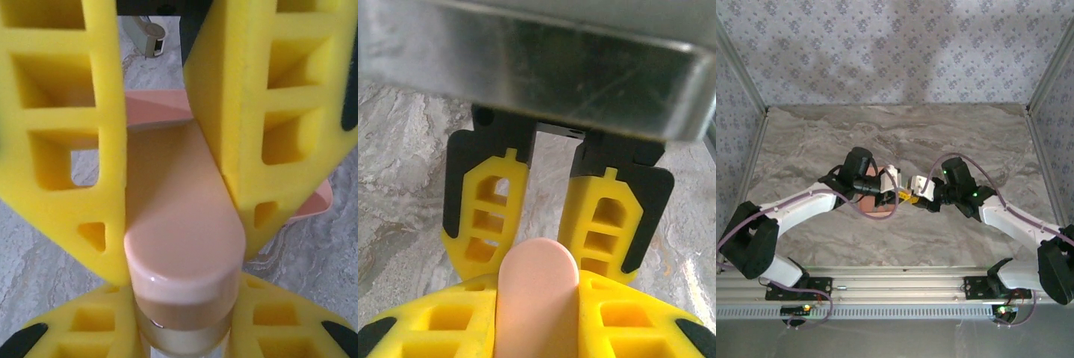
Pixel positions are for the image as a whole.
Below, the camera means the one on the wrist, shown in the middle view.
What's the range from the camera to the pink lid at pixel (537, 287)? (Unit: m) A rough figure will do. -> around 0.07 metres
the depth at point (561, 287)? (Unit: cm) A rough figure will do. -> around 7 centimetres
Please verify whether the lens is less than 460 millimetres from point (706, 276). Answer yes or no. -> yes
